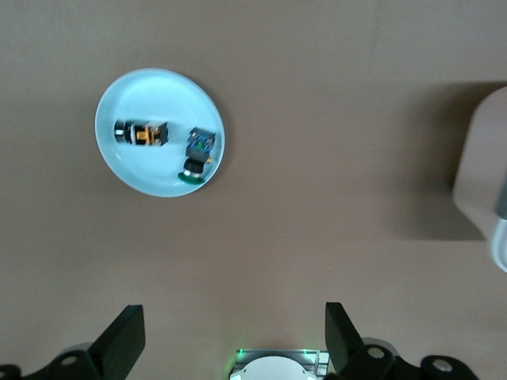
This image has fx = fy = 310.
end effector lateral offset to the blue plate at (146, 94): 14 centimeters left
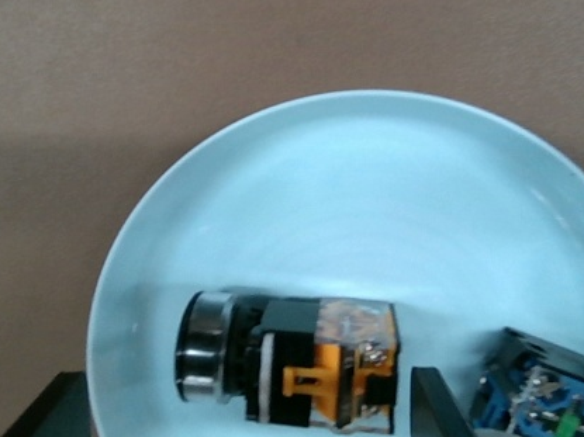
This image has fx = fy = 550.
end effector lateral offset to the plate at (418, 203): 5 centimeters right
